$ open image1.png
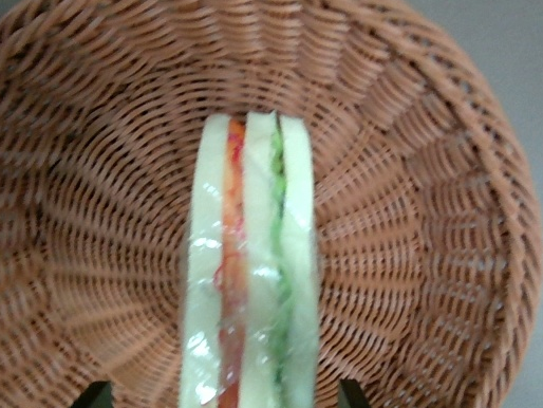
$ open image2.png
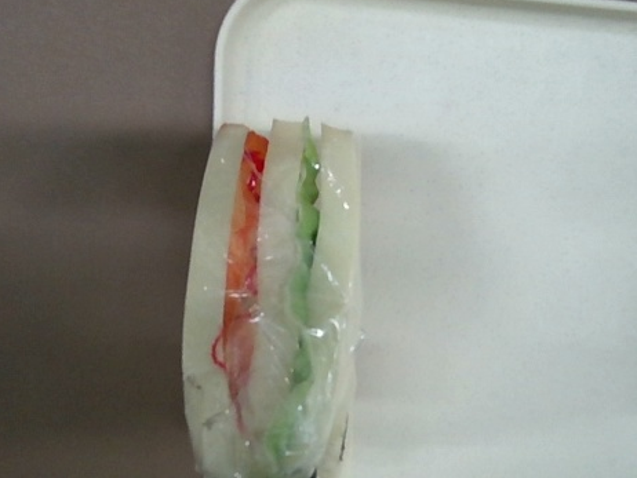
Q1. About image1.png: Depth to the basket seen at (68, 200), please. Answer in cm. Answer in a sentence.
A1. The range from the camera to the basket seen at (68, 200) is 22.7 centimetres.

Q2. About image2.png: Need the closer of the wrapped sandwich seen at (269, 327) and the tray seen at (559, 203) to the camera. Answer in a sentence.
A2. In the depth comparison of the wrapped sandwich seen at (269, 327) and the tray seen at (559, 203), the closer one is the wrapped sandwich.

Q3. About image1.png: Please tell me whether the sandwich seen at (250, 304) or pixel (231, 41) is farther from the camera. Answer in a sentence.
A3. Between the sandwich seen at (250, 304) and pixel (231, 41), the one lying at greater depth is pixel (231, 41).

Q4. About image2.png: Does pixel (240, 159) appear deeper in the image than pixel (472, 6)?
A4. no

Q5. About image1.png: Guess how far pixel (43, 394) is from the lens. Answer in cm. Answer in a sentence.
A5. The camera's distance to pixel (43, 394) comes out to 22.7 centimetres.

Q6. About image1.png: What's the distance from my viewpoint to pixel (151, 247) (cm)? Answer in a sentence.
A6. The estimated depth of pixel (151, 247) from the camera is 22.8 centimetres.

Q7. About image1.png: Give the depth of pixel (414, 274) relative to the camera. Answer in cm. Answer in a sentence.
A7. The image puts pixel (414, 274) at a depth of 22.4 centimetres.

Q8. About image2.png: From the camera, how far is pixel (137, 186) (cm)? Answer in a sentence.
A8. Measured from the camera, pixel (137, 186) is 23.9 centimetres away.

